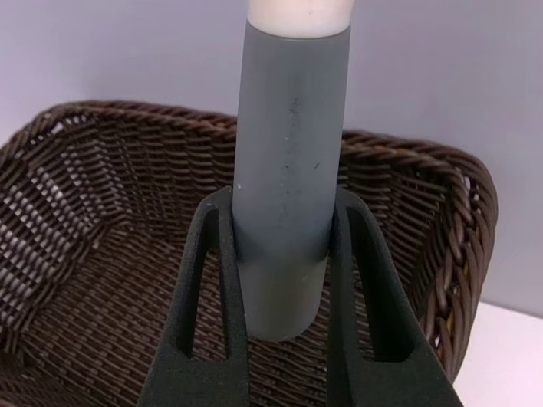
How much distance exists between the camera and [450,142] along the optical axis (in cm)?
25.7

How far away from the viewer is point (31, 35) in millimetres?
350

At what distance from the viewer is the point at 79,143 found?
0.366 m

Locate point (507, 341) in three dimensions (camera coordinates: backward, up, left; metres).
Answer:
(-0.313, -0.085, -0.144)

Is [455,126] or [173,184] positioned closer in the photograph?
[455,126]

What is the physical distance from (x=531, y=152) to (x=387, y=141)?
64 mm

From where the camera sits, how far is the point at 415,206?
10.28 inches

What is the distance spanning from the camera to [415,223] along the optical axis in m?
0.268

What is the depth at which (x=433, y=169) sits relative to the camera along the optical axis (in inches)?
9.58

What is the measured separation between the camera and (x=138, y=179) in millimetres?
371

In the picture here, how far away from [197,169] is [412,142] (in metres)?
0.140

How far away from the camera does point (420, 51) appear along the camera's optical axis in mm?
230

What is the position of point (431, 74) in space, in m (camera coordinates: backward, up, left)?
(-0.235, 0.058, -0.072)

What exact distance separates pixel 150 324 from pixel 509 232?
0.760 feet

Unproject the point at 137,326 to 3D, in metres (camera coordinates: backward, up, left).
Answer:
(-0.339, -0.086, 0.094)

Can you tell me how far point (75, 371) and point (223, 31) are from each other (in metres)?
0.231

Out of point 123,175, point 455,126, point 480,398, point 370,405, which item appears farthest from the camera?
point 123,175

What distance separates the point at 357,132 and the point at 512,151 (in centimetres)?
7.3

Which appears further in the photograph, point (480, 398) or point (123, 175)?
point (123, 175)

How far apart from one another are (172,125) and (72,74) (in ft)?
0.341

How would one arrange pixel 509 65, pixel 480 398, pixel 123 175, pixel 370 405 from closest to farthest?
pixel 370 405, pixel 509 65, pixel 480 398, pixel 123 175

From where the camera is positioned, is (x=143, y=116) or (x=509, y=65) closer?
(x=509, y=65)

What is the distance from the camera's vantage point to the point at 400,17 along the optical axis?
224 millimetres
